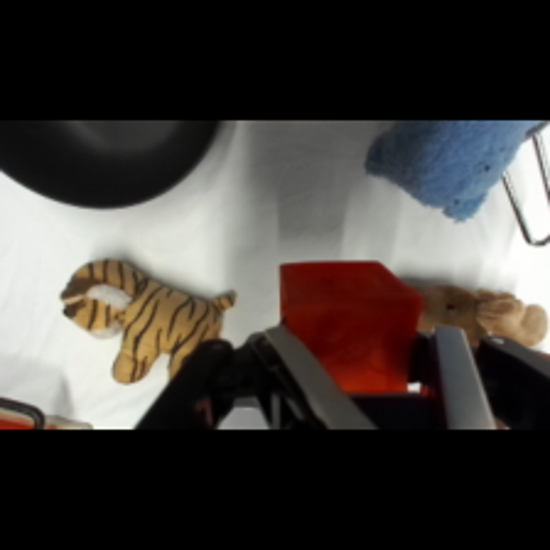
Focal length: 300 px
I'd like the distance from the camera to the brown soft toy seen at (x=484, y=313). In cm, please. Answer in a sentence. Relative to the camera, the brown soft toy seen at (x=484, y=313) sits at a depth of 25.1 cm.
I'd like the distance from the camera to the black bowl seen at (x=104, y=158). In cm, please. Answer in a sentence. Relative to the camera, the black bowl seen at (x=104, y=158) sits at a depth of 23.8 cm.
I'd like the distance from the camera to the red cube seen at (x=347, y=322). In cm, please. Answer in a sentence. Relative to the camera, the red cube seen at (x=347, y=322) sits at a depth of 12.0 cm.
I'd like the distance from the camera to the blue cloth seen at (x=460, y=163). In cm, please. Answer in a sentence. Relative to the camera, the blue cloth seen at (x=460, y=163) sits at a depth of 16.8 cm.
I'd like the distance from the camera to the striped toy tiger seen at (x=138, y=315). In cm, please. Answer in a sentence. Relative to the camera, the striped toy tiger seen at (x=138, y=315) sits at a depth of 23.8 cm.
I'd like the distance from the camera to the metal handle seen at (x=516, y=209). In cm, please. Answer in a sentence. Relative to the camera, the metal handle seen at (x=516, y=209) sits at a depth of 23.2 cm.
